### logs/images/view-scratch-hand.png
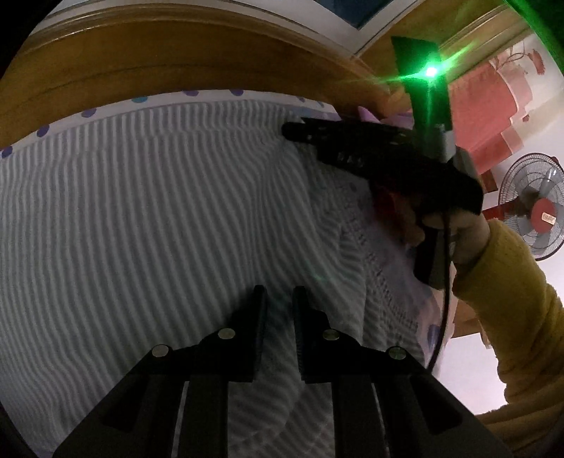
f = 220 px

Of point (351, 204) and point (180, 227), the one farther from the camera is point (351, 204).
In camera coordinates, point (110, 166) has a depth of 0.094 metres.
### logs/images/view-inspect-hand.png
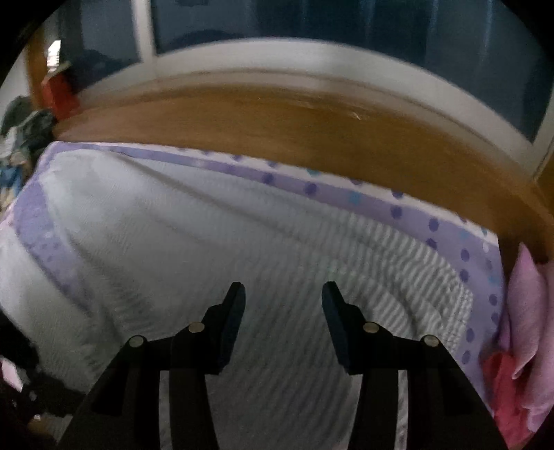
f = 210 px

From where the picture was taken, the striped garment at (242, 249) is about 0.151 metres away.
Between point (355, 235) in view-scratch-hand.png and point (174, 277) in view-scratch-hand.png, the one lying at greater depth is point (355, 235) in view-scratch-hand.png.
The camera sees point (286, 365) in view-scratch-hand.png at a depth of 0.116 metres.
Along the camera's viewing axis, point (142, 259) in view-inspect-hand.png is 0.149 metres out.
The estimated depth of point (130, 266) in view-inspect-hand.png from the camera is 0.146 metres.
